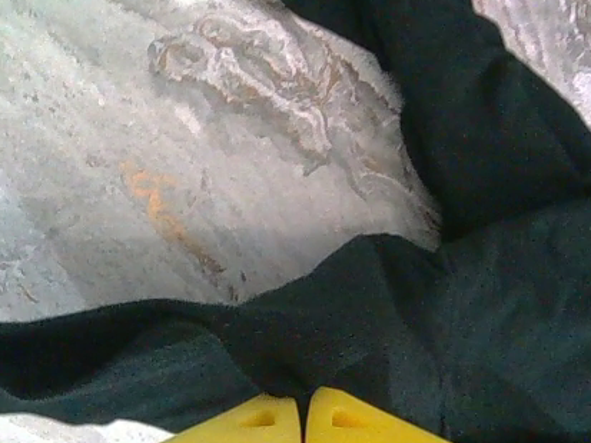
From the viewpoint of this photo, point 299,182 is 29.5 centimetres away.
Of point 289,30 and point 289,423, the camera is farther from point 289,30.
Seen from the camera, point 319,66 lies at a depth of 30.1 centimetres.
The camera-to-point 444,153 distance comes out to 32.0 centimetres.
